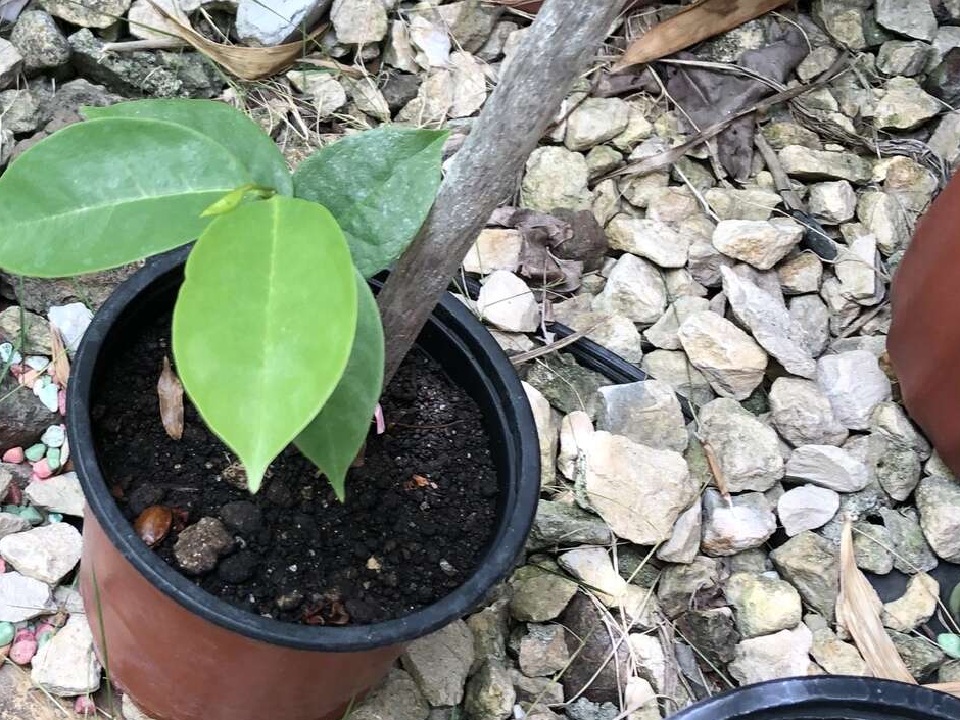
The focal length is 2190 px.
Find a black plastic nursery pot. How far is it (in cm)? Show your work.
Pixel: (231, 640)
Opposite edges: (101, 653), (532, 419)
Size in the image = √((532 - 101)² + (653 - 419)²) = 490 px
Actual size ≈ 14.9 cm
Depth = focal length · actual size / size in the image = 2190 · 14.9 / 490 = 66.6 cm
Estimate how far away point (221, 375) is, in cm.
51.6
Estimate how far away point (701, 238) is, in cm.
84.0
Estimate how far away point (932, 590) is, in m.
0.765
